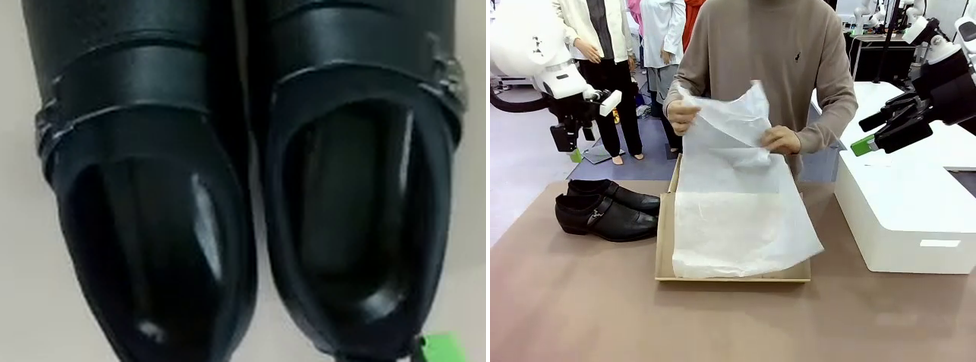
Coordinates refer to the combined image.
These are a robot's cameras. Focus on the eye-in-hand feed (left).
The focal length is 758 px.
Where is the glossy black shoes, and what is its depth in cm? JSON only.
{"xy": [132, 49], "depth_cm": 25.5}
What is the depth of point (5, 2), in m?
0.339
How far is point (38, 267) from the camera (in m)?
0.383
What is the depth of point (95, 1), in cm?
26.8
